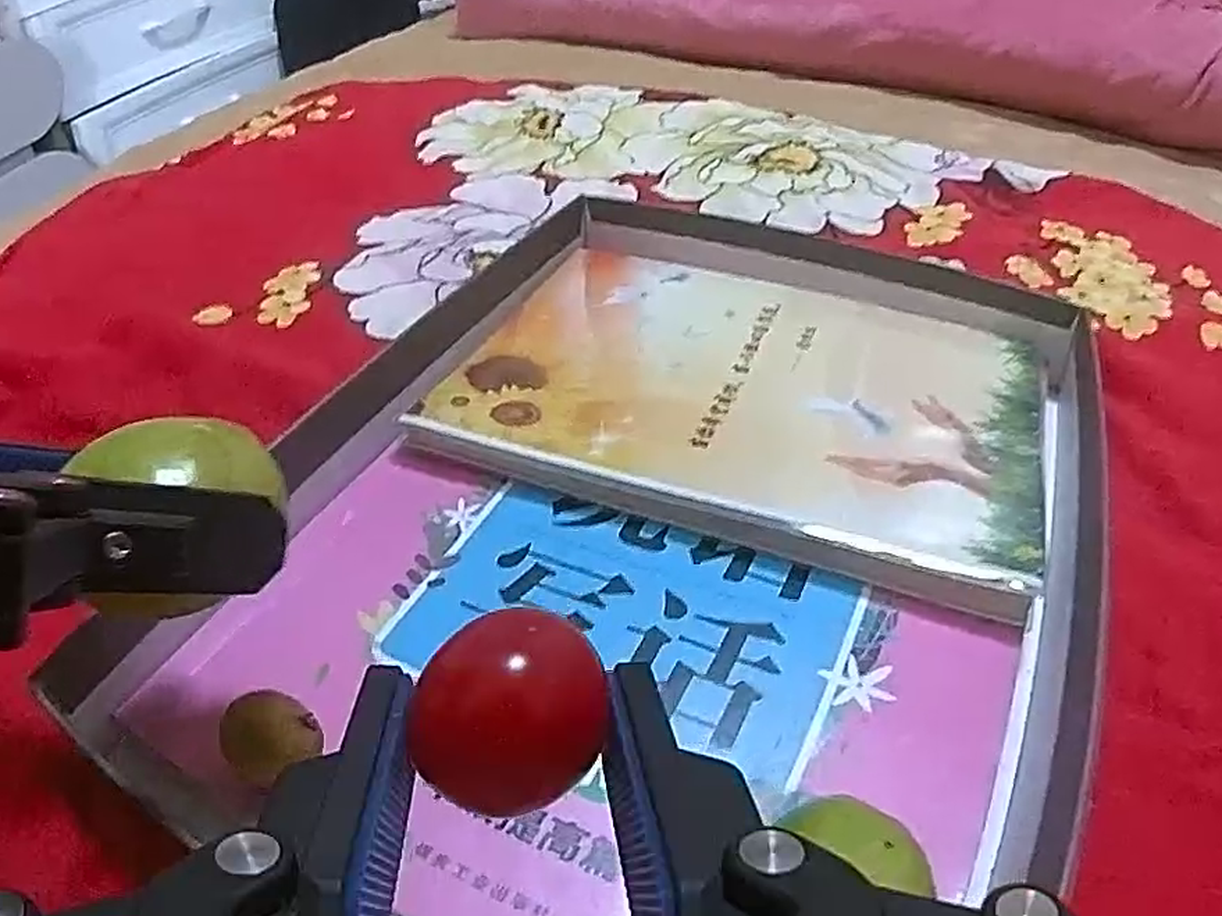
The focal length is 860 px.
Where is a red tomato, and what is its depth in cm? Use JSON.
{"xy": [506, 713], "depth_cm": 10.3}
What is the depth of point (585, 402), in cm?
28.2
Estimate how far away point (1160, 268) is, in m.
0.31
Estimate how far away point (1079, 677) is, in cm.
16.6
